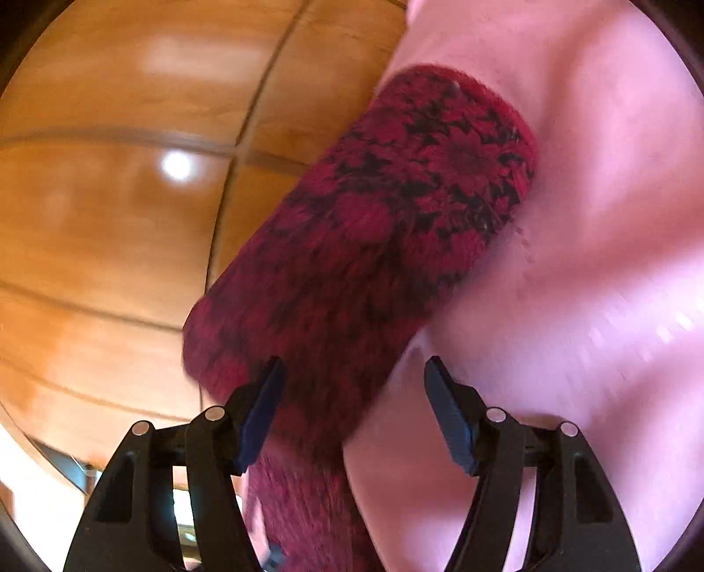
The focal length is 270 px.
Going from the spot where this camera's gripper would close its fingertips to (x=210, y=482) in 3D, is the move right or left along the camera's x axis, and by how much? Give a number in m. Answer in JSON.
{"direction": "left", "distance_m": 0.034}

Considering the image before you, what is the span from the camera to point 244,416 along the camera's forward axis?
0.244 feet

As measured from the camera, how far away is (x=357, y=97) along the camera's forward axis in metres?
0.369

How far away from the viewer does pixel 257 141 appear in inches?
14.46

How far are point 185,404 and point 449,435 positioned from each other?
0.758 meters

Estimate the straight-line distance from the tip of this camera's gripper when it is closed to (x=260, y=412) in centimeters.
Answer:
5.7

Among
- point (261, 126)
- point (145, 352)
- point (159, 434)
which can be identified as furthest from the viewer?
point (145, 352)

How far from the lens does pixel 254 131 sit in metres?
0.355

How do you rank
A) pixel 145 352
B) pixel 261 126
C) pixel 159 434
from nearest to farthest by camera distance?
pixel 159 434, pixel 261 126, pixel 145 352

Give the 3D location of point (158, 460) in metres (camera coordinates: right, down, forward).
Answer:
(-0.056, 0.047, 0.053)

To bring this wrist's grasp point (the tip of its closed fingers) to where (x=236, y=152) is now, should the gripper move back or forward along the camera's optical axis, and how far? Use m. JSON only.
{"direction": "forward", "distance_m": 0.235}

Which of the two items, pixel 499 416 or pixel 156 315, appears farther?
pixel 156 315

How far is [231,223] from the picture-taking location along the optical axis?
425 mm

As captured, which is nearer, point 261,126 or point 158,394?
point 261,126

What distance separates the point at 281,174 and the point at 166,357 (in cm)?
47.0

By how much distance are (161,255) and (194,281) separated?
0.271 ft

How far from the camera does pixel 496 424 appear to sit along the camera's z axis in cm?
6.6

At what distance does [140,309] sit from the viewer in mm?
436

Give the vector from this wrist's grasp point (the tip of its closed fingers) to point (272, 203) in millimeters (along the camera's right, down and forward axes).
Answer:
(-137, -195, 302)

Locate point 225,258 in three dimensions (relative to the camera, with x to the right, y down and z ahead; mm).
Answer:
(-229, -70, 452)

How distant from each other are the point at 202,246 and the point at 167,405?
48.3 centimetres

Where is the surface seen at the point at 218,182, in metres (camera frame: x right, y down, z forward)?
(-0.218, -0.188, 0.381)

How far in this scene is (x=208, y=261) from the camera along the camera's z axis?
0.444 meters

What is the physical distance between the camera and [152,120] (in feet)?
0.903

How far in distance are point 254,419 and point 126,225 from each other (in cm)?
48.6

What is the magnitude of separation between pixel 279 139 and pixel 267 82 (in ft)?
0.340

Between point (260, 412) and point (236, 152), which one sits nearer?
point (260, 412)
